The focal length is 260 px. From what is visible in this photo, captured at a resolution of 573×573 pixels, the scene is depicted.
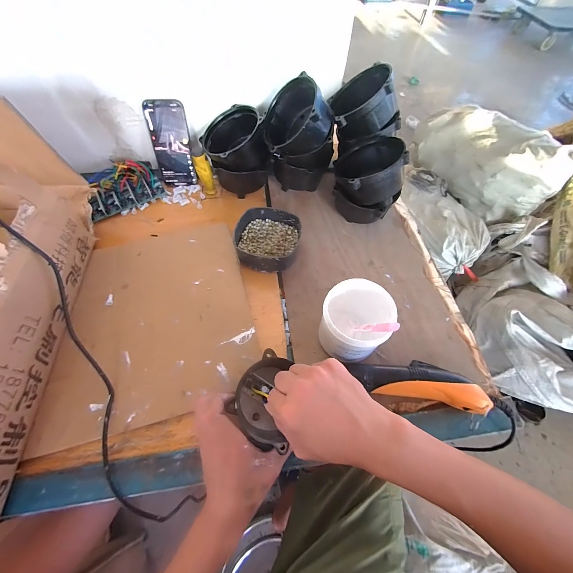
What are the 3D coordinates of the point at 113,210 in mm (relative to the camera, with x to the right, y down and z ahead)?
(-368, -161, 563)

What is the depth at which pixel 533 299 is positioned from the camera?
3.525 feet

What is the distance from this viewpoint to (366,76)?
1.771ft

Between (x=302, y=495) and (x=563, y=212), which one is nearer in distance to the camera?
(x=302, y=495)

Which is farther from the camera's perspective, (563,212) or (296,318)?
(563,212)

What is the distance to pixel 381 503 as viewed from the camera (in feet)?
1.586

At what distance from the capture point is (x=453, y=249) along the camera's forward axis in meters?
1.104

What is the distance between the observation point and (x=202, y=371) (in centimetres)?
39.5

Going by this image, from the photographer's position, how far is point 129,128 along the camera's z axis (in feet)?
1.882

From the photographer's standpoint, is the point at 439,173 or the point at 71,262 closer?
the point at 71,262

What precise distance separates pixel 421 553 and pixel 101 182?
1079 millimetres

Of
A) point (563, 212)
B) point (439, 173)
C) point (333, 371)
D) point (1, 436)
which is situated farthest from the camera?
point (439, 173)

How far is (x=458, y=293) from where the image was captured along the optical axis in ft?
4.274

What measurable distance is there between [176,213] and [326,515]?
669 millimetres

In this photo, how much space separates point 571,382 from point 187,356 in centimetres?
126.0

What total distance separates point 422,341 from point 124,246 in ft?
1.878

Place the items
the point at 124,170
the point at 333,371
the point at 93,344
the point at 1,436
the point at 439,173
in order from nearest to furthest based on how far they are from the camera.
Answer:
the point at 333,371, the point at 1,436, the point at 93,344, the point at 124,170, the point at 439,173

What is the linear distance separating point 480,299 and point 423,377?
1.042 m

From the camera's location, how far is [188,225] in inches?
21.72

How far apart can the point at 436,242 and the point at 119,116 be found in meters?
1.151

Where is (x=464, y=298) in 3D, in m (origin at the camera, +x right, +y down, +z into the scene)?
(0.823, 0.058, 1.224)

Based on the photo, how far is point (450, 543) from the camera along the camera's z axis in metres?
0.595

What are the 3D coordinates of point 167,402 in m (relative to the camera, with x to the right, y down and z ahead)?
(-0.168, 0.163, 0.373)
